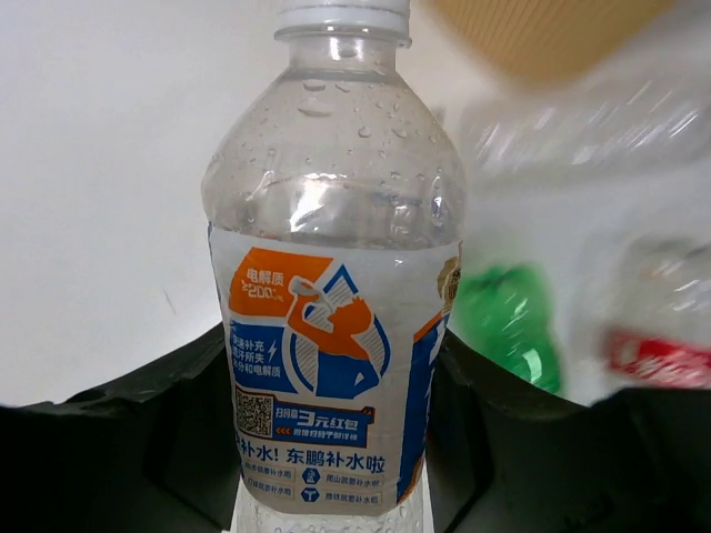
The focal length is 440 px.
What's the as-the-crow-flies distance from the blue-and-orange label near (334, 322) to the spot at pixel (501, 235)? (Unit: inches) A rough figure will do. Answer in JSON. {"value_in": 10}
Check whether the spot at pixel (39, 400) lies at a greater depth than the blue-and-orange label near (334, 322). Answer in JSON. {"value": true}
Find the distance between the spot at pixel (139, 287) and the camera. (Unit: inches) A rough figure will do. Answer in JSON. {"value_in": 13}
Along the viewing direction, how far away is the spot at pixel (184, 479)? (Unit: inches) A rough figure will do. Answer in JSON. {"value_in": 3}
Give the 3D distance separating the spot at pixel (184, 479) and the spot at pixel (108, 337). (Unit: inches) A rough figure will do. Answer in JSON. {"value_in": 12}
